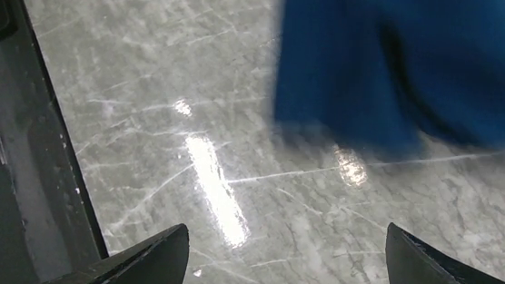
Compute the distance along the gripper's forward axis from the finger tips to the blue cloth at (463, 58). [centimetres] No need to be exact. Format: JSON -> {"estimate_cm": 17}
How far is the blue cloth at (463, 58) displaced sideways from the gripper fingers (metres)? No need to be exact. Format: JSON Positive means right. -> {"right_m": 0.13}
